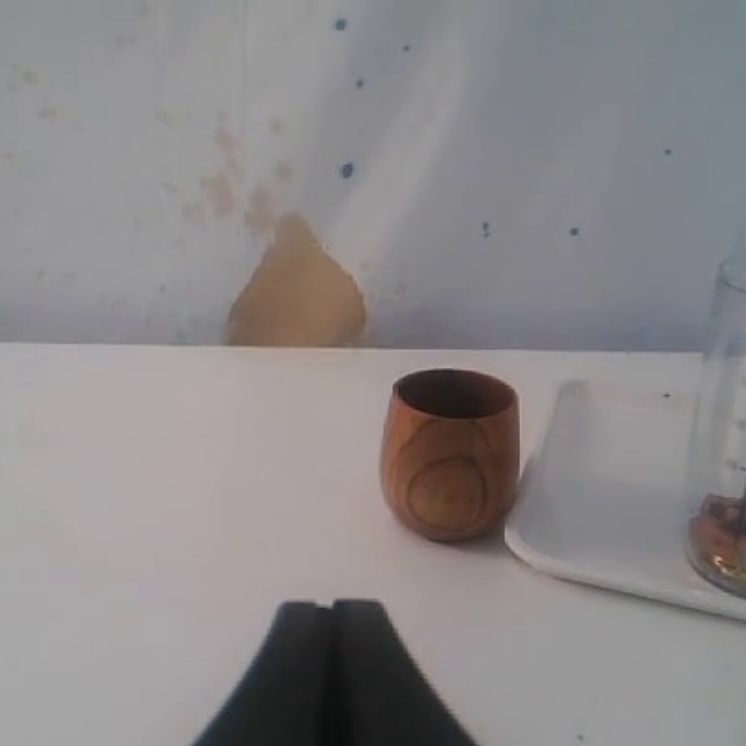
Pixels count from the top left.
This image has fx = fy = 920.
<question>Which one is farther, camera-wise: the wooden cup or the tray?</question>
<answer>tray</answer>
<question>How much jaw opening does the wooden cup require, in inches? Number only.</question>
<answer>2.4</answer>
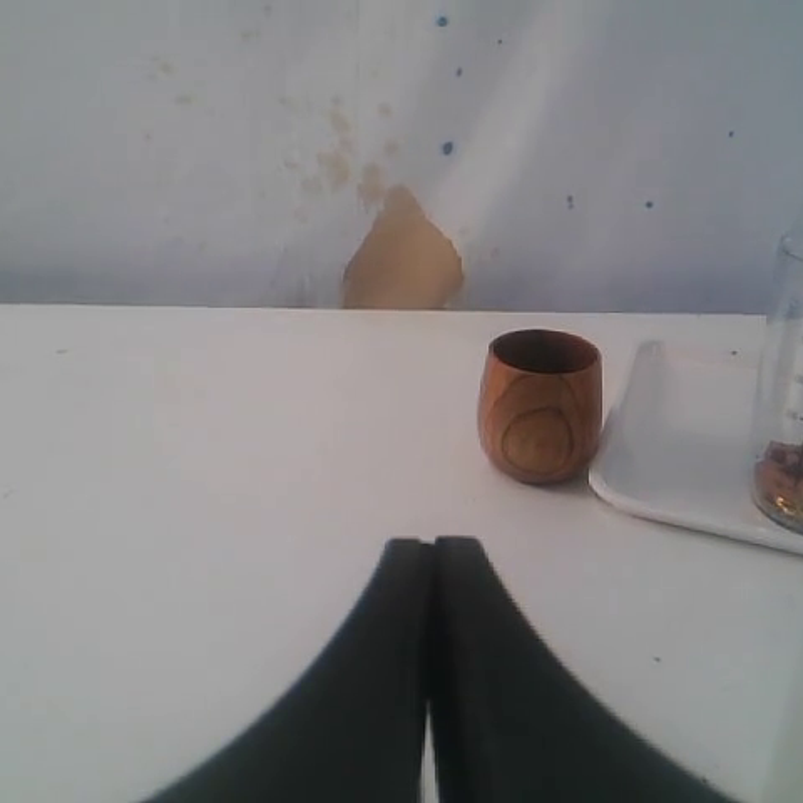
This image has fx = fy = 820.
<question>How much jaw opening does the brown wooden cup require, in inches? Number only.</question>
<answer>2.4</answer>
